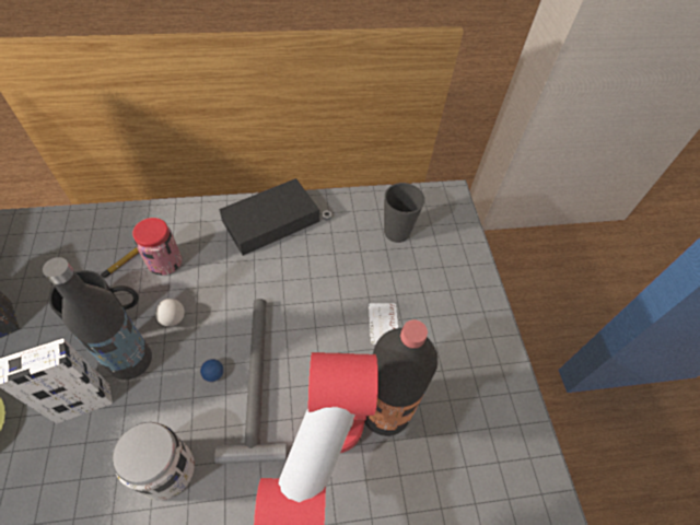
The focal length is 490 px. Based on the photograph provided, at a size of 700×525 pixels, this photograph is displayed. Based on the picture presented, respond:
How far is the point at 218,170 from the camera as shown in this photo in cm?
139.6

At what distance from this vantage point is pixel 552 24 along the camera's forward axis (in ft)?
4.74

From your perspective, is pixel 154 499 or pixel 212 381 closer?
pixel 154 499

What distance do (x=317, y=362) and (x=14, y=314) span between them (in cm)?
68.9

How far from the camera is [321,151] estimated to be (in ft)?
4.56

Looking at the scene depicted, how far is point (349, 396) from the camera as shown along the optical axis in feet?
1.76

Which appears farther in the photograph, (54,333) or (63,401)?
(54,333)

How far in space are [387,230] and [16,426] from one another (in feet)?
2.44

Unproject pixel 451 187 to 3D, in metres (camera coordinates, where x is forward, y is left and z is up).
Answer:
(1.154, -0.237, 0.176)

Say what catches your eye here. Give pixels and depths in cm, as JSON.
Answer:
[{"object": "jar", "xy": [153, 461], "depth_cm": 67.2}, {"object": "box", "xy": [55, 381], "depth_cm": 70.9}, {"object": "ball", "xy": [211, 370], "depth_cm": 83.6}]

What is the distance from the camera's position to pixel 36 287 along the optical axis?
950 millimetres

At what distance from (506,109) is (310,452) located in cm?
157.7

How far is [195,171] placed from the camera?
138.8 cm

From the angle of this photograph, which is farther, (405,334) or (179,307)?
(179,307)

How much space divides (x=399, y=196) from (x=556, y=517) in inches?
24.98

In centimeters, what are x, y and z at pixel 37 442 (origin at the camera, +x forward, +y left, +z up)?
(79.3, 50.4, -29.0)

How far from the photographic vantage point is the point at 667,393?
1754mm

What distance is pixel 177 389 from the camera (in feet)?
2.80
